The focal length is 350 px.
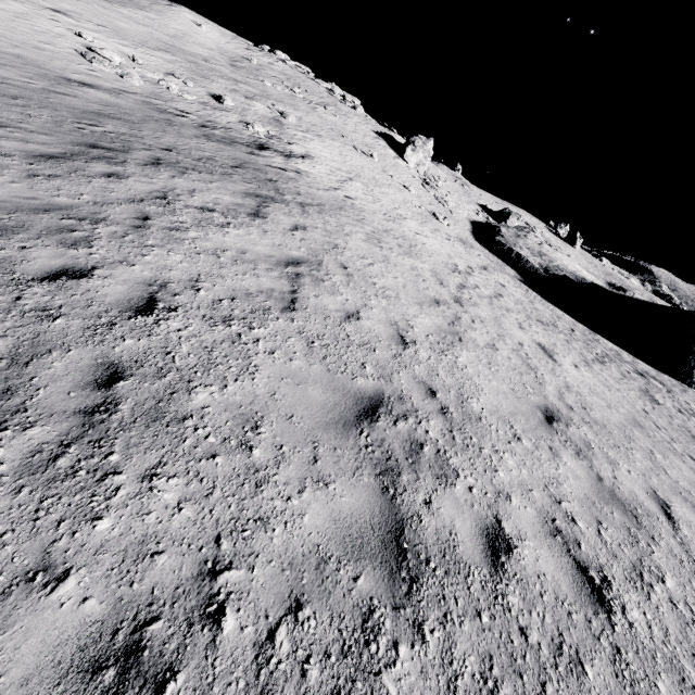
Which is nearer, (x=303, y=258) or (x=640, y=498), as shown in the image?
(x=640, y=498)

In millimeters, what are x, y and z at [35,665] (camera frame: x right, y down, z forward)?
(-1571, 1598, 1748)

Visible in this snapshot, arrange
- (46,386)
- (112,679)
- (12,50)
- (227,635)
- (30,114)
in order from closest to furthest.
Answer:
(112,679)
(227,635)
(46,386)
(30,114)
(12,50)

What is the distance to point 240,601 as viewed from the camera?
2.27 meters

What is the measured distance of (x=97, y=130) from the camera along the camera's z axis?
9344 millimetres

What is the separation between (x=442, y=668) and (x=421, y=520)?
109 centimetres

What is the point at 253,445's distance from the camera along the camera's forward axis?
3.31 meters

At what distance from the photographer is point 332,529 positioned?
2.92 meters

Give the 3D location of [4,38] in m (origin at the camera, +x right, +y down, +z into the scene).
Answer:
(-13.11, -11.82, 13.30)

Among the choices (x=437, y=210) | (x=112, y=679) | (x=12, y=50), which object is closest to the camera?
(x=112, y=679)

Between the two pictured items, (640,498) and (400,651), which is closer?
(400,651)

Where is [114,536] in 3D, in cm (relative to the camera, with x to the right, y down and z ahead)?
(-154, 126, 230)

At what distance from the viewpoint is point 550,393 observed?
764 cm

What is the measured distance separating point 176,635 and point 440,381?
466cm

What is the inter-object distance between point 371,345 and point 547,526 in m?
3.35

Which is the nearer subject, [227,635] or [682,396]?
[227,635]

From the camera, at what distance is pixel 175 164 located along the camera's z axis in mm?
9367

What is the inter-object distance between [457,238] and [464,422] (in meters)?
23.7

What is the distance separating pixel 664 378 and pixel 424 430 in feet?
84.4

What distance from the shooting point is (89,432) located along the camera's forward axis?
283 cm

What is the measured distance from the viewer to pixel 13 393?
9.51ft

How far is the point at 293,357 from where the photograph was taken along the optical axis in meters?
4.74

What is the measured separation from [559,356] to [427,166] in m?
32.1
